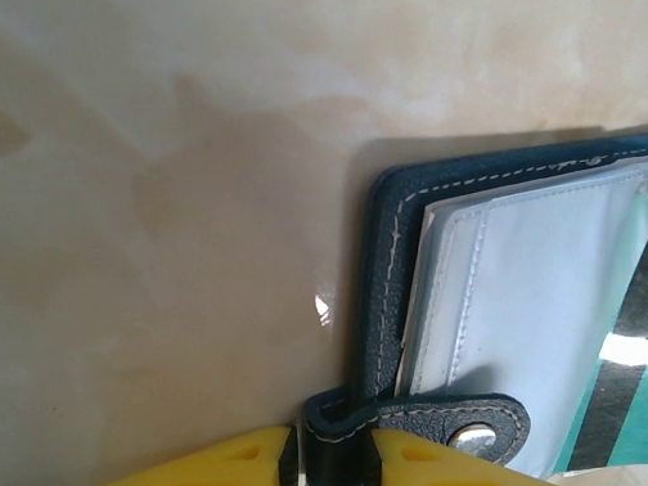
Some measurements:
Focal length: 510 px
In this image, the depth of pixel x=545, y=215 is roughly 3.5 inches.
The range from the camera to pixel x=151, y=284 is 2.6 inches.
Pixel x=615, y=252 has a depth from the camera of 4.1 inches.
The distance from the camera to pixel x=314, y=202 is 2.9 inches.
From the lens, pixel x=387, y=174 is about 3.0 inches away.
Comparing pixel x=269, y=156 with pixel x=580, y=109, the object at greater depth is pixel x=580, y=109.
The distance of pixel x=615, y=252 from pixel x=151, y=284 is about 3.6 inches.
